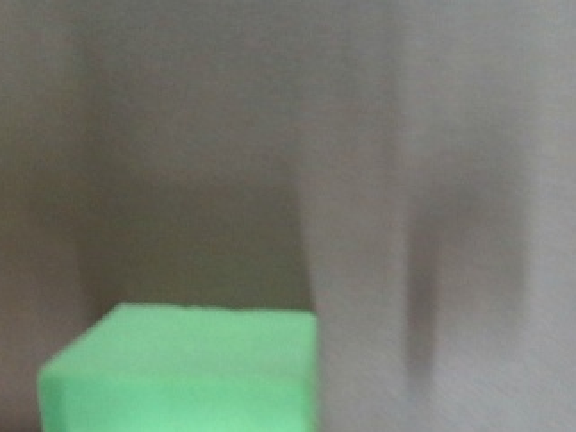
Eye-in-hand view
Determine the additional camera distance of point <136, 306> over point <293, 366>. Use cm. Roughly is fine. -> 5
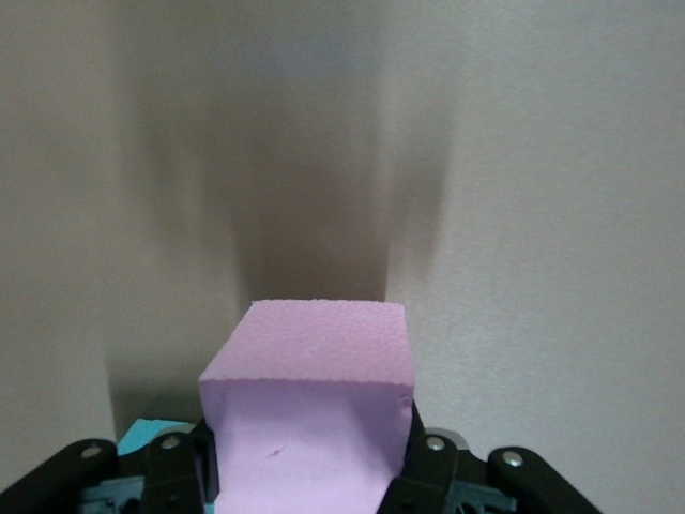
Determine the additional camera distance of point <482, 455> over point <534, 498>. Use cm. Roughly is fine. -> 12
